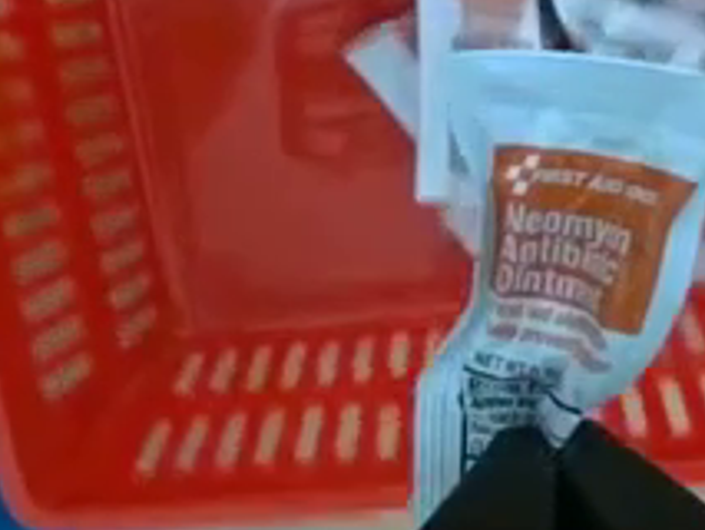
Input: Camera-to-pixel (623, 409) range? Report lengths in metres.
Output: 0.182m
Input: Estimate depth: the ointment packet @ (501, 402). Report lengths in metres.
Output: 0.111m
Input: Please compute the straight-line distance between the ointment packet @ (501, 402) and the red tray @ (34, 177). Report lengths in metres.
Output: 0.104m
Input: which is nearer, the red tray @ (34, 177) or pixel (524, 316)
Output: pixel (524, 316)
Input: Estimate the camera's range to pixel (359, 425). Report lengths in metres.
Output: 0.188m
